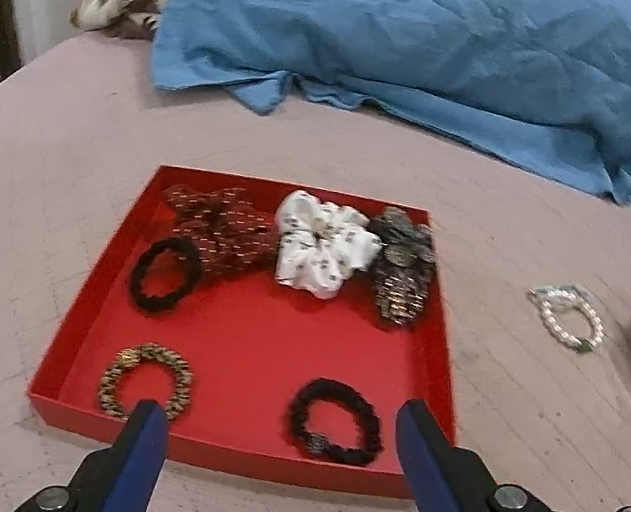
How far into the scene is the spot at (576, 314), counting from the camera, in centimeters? Roughly 36.7 cm
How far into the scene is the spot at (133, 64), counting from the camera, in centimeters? Roughly 60.8 cm
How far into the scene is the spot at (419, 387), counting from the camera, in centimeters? Roughly 28.2 cm
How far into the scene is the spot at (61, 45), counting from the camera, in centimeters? Roughly 67.5 cm
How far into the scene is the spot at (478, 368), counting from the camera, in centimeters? Roughly 30.6 cm
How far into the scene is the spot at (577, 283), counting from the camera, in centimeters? Roughly 39.8 cm
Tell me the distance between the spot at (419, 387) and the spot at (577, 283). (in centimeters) Roughly 23.5 cm
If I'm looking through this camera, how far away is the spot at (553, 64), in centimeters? Roughly 51.7 cm
